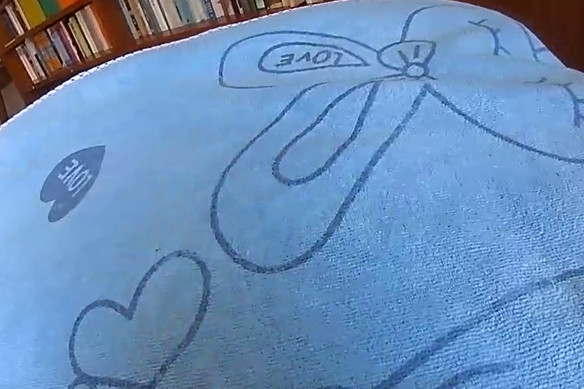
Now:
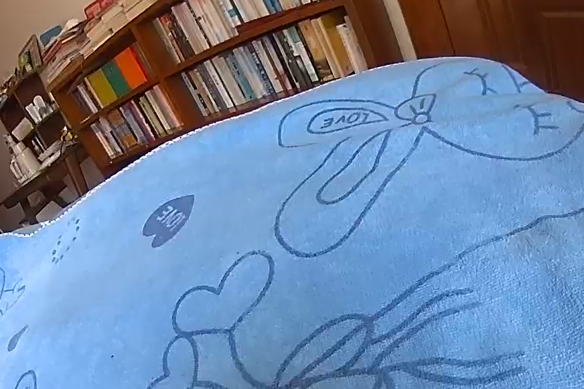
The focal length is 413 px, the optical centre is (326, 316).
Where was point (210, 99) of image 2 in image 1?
[144, 21]
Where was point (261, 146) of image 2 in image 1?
[197, 83]
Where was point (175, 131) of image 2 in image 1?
[103, 55]
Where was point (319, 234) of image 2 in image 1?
[278, 234]
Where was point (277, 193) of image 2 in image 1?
[215, 155]
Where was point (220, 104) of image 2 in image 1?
[154, 26]
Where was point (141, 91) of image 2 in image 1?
[71, 11]
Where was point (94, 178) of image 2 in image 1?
[14, 106]
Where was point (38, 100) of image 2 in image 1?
out of view
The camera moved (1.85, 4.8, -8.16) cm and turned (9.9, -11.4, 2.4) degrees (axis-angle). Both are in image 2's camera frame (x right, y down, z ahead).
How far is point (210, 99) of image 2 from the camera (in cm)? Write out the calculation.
Same point in image 1: (144, 21)
Lens distortion: too large to triangulate
Depth by eye ≈ 139.6 cm
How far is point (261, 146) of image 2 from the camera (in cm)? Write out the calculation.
Same point in image 1: (197, 83)
Lens distortion: too large to triangulate
Depth by eye ≈ 40.7 cm
